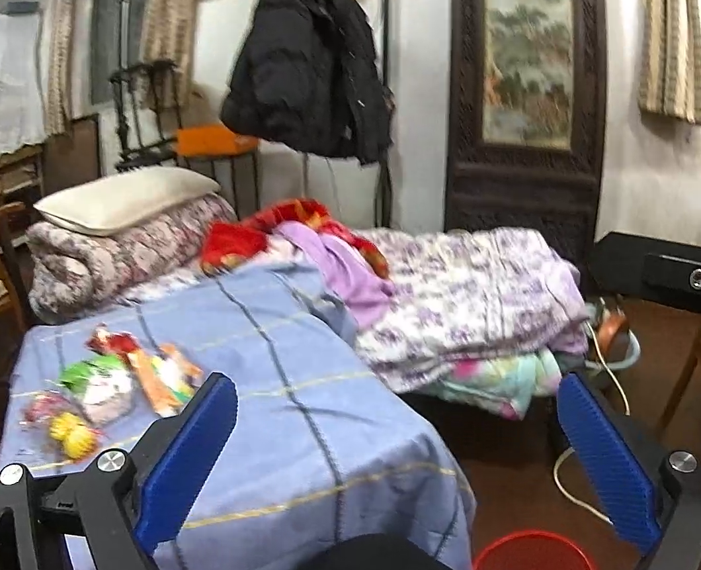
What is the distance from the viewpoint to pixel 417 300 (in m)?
0.943

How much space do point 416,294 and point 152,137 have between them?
1.835m

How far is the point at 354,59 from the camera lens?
3.923 feet

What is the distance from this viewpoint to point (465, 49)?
1266 millimetres

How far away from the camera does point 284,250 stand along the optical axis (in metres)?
0.976

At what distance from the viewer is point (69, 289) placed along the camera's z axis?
1034 millimetres

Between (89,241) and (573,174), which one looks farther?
(573,174)

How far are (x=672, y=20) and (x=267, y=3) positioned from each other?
1.503 m

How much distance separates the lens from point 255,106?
1039 millimetres

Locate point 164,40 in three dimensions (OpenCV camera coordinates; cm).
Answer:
(-104.6, -127.8, 174.7)

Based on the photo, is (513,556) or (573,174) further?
(573,174)

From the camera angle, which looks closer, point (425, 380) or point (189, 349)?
point (189, 349)

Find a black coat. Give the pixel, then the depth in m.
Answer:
(311,63), 1.047 m

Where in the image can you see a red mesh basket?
(536, 557)

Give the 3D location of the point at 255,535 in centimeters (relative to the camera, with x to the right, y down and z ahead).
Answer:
(-9.0, 22.2, 30.7)

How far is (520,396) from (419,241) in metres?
0.672

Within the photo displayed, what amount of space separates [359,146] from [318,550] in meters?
1.192

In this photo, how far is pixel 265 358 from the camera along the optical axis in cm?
52.2

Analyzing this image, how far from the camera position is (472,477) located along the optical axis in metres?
0.875
